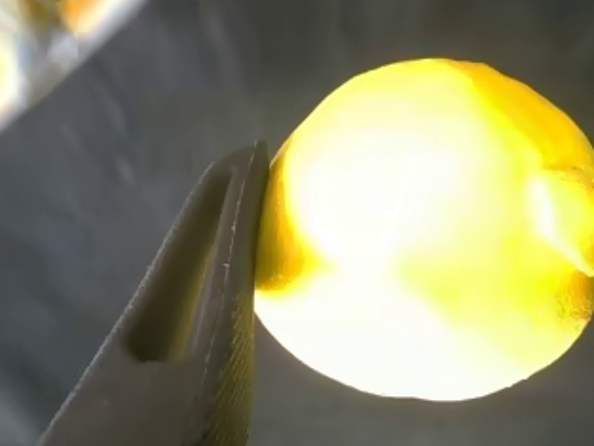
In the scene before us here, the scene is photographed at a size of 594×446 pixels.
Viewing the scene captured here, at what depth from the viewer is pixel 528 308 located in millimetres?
102

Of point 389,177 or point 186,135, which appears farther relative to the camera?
point 186,135

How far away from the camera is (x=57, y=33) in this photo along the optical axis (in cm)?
14.8

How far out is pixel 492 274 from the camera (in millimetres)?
100

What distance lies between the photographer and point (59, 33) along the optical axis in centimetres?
14.9

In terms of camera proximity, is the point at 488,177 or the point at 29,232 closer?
the point at 488,177

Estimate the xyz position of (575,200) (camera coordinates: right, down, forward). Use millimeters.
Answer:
(47, -4, 99)

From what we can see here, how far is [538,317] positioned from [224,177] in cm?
6.3

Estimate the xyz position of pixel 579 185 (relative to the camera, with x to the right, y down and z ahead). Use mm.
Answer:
(49, -6, 101)

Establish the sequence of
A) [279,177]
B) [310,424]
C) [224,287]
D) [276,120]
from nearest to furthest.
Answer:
[224,287], [279,177], [276,120], [310,424]

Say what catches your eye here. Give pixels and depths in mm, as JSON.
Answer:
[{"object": "yellow lemon", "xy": [431, 232], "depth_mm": 99}]

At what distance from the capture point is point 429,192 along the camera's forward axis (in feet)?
0.328

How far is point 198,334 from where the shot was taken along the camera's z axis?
0.089 metres

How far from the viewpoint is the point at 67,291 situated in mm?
353

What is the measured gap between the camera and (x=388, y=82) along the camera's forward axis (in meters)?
0.119

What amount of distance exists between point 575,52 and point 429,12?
0.138 feet

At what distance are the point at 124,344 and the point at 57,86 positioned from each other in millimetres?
180

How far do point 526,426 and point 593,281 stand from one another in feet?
0.721
